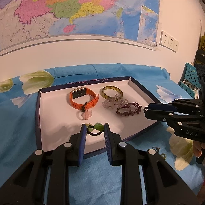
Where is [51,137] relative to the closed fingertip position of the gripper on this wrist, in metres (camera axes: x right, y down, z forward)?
(-0.082, 0.032, 0.023)

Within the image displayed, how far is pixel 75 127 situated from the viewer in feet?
0.591

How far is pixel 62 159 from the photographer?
5.9cm

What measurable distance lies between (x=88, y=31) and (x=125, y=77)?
0.656ft

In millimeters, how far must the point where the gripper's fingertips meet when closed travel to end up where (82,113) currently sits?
84

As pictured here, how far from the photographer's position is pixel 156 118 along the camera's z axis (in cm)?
14.7

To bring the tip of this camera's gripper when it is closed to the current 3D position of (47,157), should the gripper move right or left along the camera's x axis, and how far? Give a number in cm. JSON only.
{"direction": "left", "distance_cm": 3.4}

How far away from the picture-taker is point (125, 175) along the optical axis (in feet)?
0.156

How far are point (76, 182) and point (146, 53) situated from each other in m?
0.530

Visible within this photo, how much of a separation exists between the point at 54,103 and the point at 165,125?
29.5 cm

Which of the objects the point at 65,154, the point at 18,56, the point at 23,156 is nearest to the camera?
the point at 65,154

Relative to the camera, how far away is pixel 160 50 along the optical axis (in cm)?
41.9

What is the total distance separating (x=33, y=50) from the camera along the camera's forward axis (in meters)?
0.212

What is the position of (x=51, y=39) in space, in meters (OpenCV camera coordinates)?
(-0.151, -0.193, 0.219)

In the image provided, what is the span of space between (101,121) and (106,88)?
120 millimetres

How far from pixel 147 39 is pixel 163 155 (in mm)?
453

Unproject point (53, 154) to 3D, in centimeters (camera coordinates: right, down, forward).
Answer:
(-4.1, 4.4, 6.6)

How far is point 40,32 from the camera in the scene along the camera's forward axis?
0.187 metres

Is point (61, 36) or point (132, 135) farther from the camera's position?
point (61, 36)

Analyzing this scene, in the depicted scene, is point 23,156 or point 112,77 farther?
point 112,77

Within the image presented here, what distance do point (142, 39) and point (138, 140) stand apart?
1.321 feet

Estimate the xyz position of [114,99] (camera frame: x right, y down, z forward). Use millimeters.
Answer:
(32, -7, 249)

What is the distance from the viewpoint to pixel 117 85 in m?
0.318

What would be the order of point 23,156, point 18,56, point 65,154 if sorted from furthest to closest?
point 18,56, point 23,156, point 65,154

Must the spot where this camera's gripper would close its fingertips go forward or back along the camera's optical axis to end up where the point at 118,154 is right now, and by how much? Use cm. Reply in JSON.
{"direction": "back", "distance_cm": 5.8}

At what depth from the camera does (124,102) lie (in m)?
0.245

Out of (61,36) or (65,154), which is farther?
(61,36)
